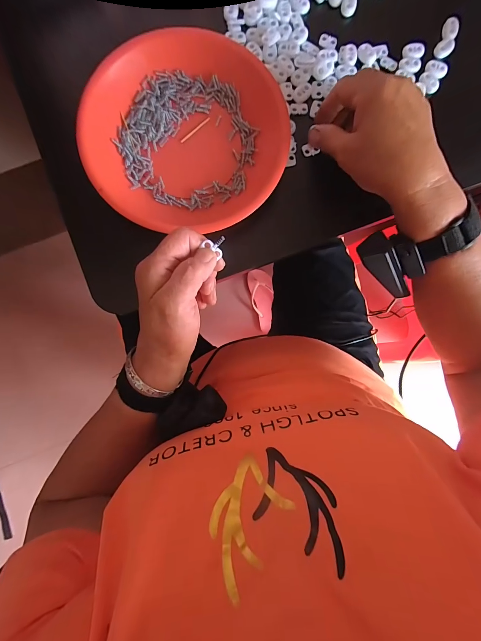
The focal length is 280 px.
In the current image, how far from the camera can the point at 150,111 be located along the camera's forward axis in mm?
283

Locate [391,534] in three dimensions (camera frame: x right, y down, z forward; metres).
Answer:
(0.083, 0.117, 0.155)

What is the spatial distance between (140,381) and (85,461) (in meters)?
0.11

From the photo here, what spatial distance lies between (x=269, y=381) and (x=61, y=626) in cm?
22.1

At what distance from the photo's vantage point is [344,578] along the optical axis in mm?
147

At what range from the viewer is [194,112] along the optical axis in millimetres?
288

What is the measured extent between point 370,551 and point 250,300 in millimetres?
886

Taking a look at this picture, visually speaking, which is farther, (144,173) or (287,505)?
(144,173)

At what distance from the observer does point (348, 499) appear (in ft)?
0.57

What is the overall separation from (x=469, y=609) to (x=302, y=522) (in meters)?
0.08

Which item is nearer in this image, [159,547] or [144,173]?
[159,547]

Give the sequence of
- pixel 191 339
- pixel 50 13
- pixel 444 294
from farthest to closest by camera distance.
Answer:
pixel 50 13 > pixel 444 294 > pixel 191 339

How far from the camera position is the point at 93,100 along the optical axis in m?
0.27

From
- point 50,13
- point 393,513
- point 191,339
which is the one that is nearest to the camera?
point 393,513

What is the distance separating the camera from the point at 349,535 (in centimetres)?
16.0

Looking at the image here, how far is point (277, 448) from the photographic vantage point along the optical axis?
20.8 cm

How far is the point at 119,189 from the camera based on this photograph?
27.2cm

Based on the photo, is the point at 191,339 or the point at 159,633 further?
the point at 191,339

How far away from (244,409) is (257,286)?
0.78 meters

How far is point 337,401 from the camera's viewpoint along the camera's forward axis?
252 mm

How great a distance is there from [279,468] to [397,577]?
78 mm

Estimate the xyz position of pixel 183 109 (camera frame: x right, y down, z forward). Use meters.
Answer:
(-0.058, -0.215, 0.287)

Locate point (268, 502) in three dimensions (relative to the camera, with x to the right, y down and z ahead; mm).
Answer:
(18, 114, 177)
